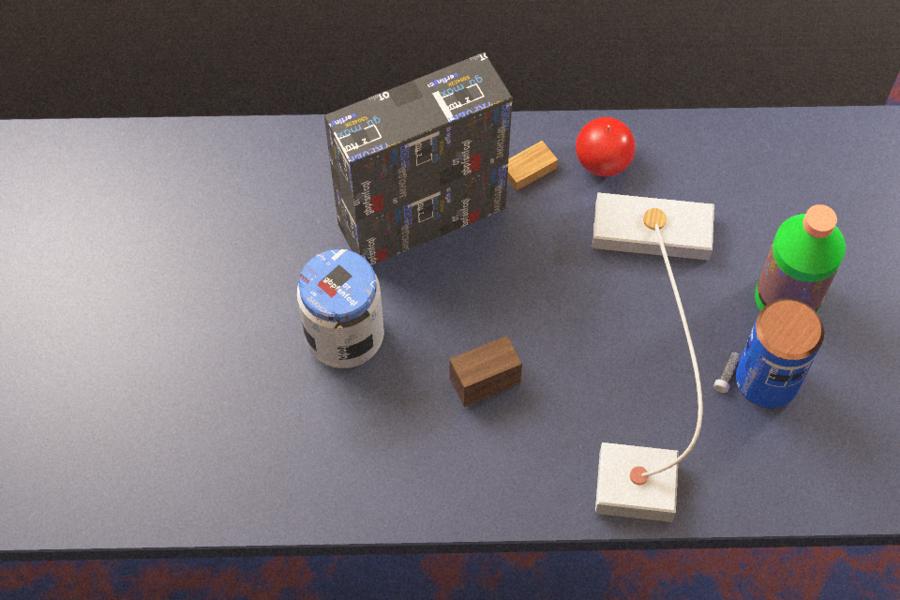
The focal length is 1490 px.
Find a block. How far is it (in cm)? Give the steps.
Pixel: (485, 370)
Edges: (453, 384), (518, 357)
Size in pixels = sqrt((518 - 453)^2 + (384 - 357)^2) = 70 px
Real size ≈ 7.1 cm
Depth = focal length * real size / size in pixels = 1490 * 7.1 / 70 = 151.1 cm
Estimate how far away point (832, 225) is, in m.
1.440
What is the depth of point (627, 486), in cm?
145.7
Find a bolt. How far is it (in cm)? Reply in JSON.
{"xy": [727, 374], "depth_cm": 153.3}
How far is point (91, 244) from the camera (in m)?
1.620
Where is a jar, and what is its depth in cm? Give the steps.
Pixel: (340, 308)
Edges: (301, 315), (380, 302)
Size in pixels = sqrt((380 - 301)^2 + (315 - 302)^2) = 80 px
Real size ≈ 7.9 cm
Depth = focal length * real size / size in pixels = 1490 * 7.9 / 80 = 147.1 cm
